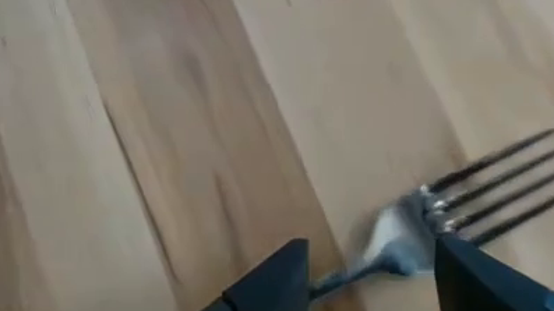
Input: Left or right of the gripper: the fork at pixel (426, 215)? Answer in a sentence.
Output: To grasp the fork at pixel (426, 215), the jaws have to slide right.
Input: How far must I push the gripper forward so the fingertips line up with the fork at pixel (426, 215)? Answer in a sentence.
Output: Along where the gripper points, the separation between its tips and the fork at pixel (426, 215) is 19 millimeters.
